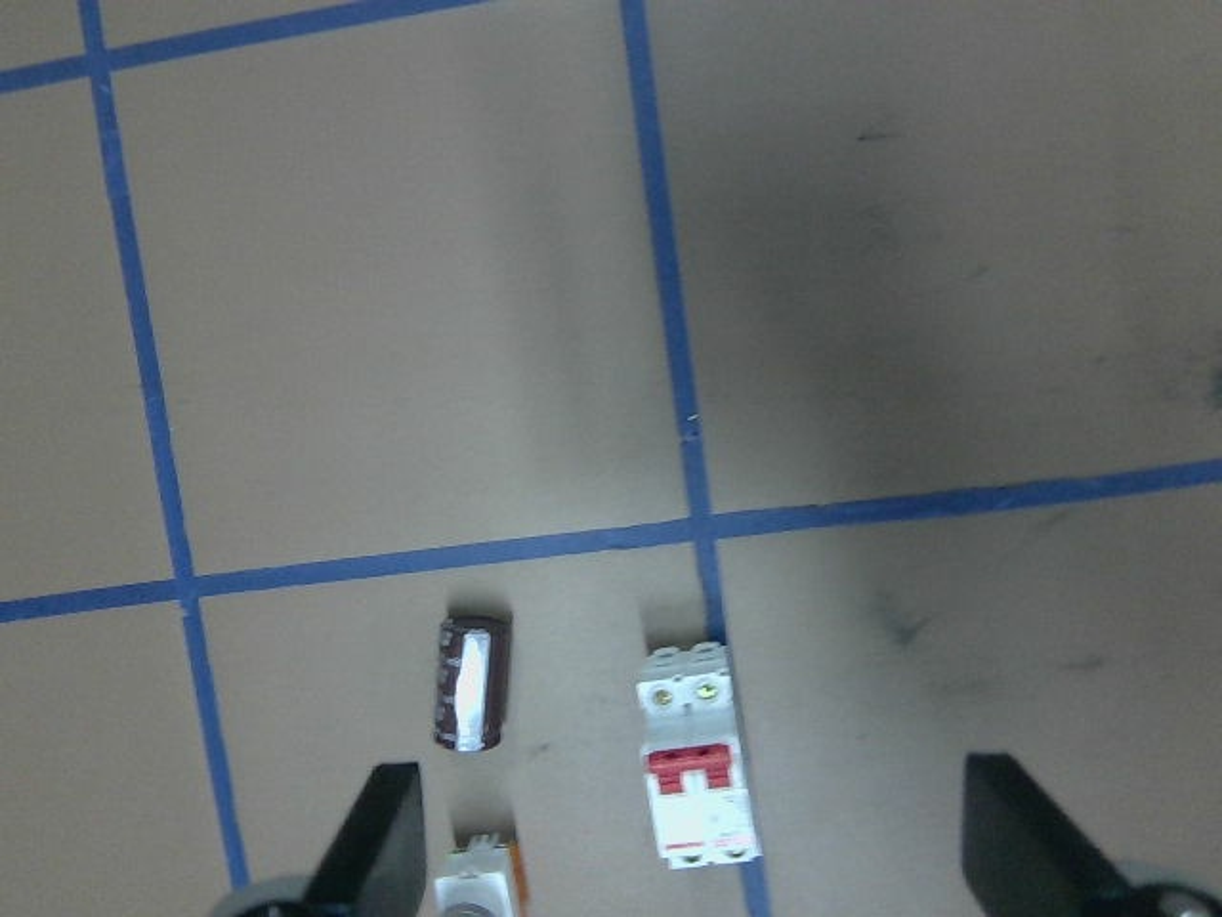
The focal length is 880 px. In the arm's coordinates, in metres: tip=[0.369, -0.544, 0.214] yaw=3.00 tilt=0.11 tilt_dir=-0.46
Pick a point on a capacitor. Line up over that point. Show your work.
Capacitor: pixel (472, 660)
Where the gripper would land: (698, 562)
Gap right in the picture ≈ -0.094 m
Gap up in the picture ≈ -0.041 m
Picture right, in the arm's axes = (cos(yaw), sin(yaw)) = (cos(3.00), sin(3.00)) = (-0.990, 0.141)
Picture up, in the arm's axes = (-sin(yaw), cos(yaw)) = (-0.141, -0.990)
Move = gap right · picture right + gap up · picture up = -0.094 · (-0.990, 0.141) + (-0.041) · (-0.141, -0.990) = (0.099, 0.027) m
Target = tip + move = (0.369, -0.544) + (0.099, 0.027) = (0.468, -0.517) m
Length of the move = √(0.099² + 0.027²) = 0.103 m
Lined up to begin with (within 0.02 m)? 0.103 ≥ 0.02, so no
